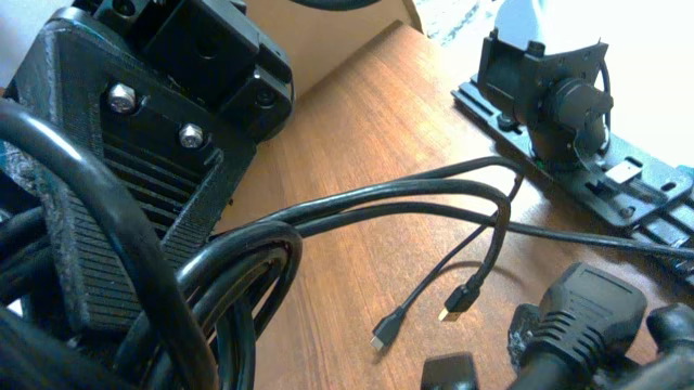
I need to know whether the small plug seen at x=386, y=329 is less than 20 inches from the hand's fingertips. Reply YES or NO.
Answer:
YES
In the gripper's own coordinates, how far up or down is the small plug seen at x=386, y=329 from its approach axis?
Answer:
9.0 inches down
